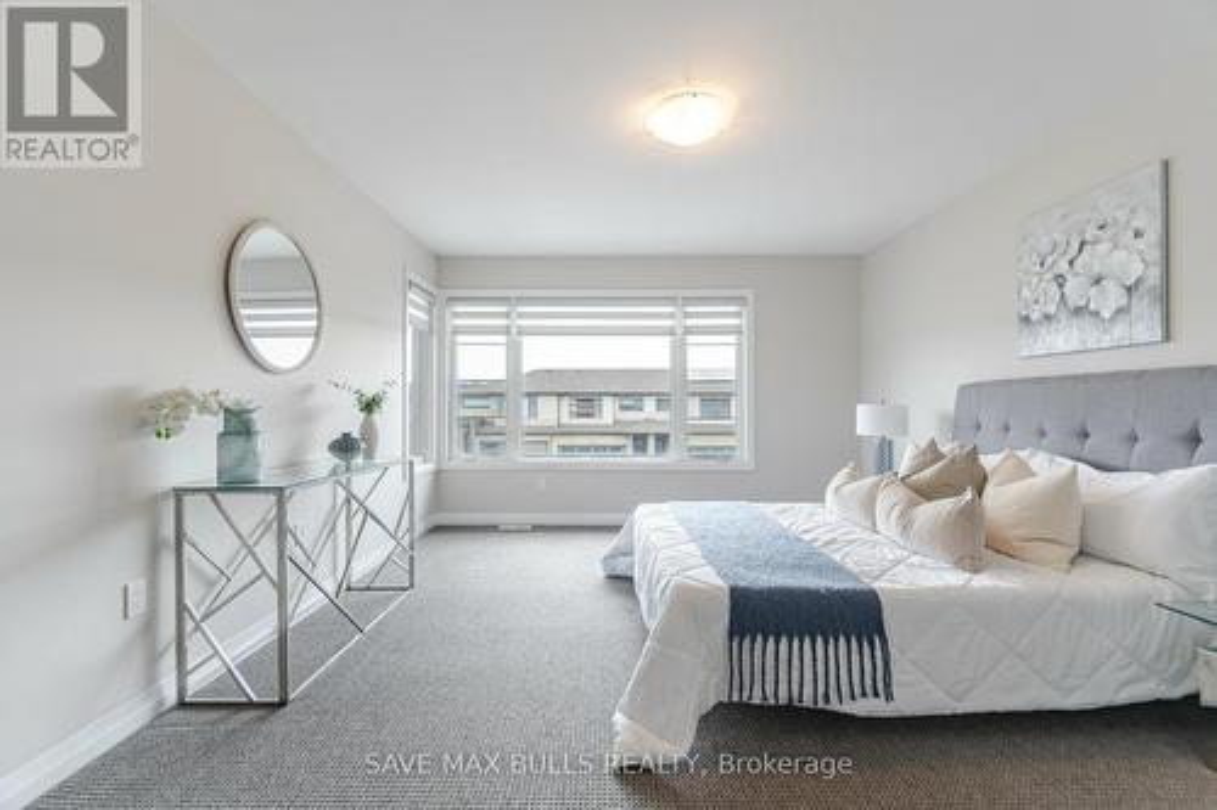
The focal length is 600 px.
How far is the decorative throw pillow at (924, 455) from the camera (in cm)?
293.6
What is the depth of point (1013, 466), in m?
2.551
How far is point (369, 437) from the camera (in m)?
3.420
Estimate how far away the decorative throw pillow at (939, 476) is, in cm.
265.6
